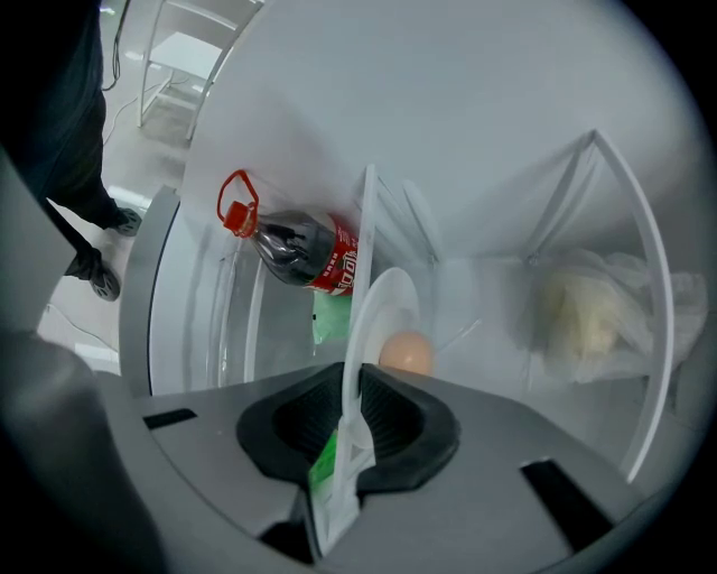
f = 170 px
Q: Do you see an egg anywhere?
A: Yes
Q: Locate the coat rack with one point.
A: The camera can't see the coat rack from here.
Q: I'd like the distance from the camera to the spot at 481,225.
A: 204 mm
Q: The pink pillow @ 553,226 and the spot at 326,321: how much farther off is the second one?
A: No pink pillow in view, so I can't say.
